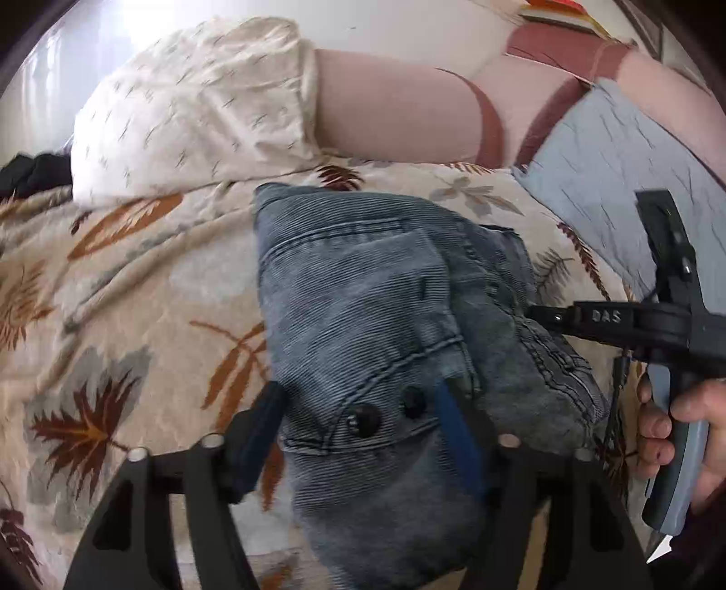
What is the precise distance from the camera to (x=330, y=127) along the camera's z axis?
0.369m

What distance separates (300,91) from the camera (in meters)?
0.302

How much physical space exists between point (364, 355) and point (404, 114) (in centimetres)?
46.2

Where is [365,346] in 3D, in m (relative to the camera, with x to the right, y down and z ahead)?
(0.003, 0.014, 0.114)

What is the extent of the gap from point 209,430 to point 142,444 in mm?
45

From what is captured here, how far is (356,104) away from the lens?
0.359 metres

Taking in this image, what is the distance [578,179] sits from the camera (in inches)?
14.12

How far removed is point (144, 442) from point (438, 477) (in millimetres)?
152

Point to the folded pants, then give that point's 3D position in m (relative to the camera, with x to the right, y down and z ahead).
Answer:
(390, 345), at (0.014, 0.014, 0.115)

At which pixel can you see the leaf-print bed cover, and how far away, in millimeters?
(136, 299), 168 millimeters

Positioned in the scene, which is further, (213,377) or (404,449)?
(213,377)

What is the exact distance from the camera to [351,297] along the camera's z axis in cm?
12.3

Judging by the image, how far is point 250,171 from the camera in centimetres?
30.1

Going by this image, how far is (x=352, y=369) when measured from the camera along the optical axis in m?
0.111

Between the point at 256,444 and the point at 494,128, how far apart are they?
0.673 meters

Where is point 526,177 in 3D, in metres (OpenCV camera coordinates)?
(0.350, -0.278, 0.452)

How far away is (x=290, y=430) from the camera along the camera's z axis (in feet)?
0.356

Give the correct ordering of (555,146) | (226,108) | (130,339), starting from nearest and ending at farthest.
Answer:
(130,339) → (226,108) → (555,146)

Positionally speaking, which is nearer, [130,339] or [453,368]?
[453,368]
